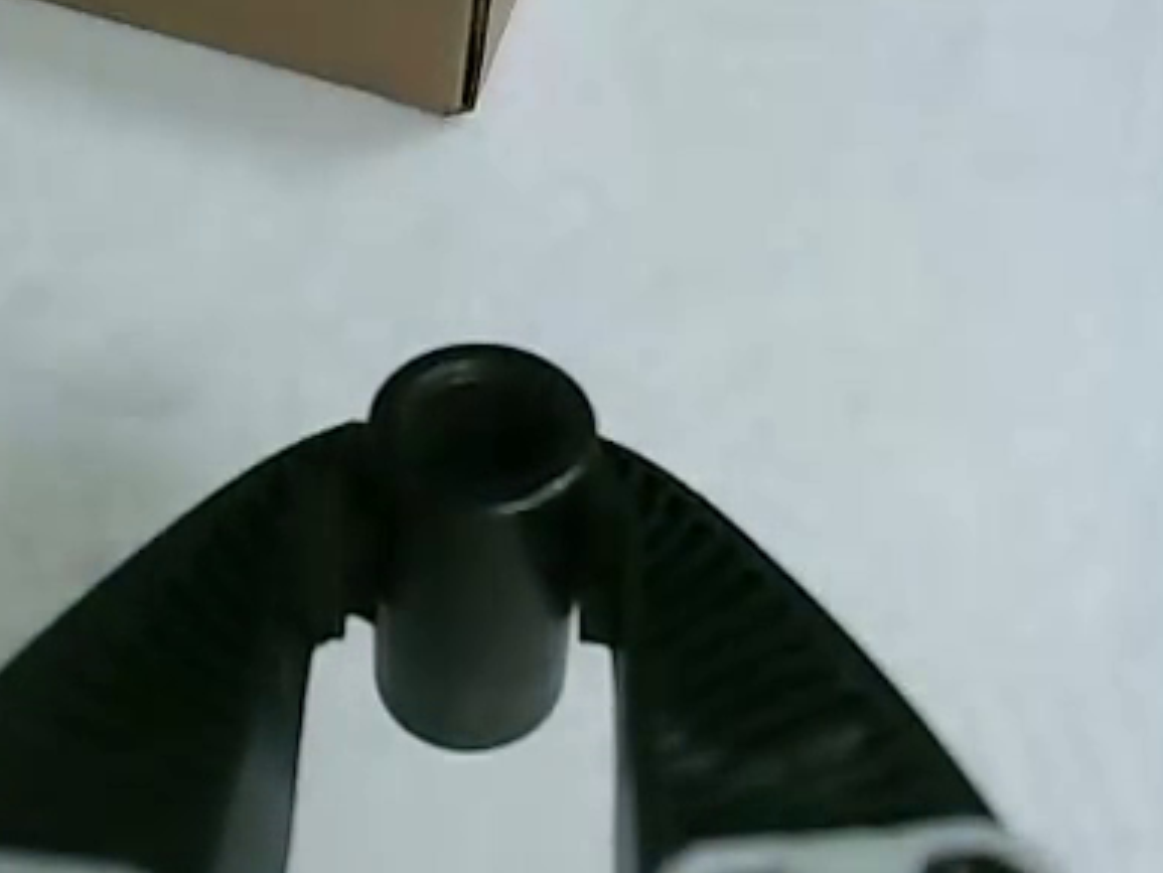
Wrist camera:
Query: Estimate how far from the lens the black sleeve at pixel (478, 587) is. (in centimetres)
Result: 12.0
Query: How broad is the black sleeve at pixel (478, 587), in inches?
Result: 0.7
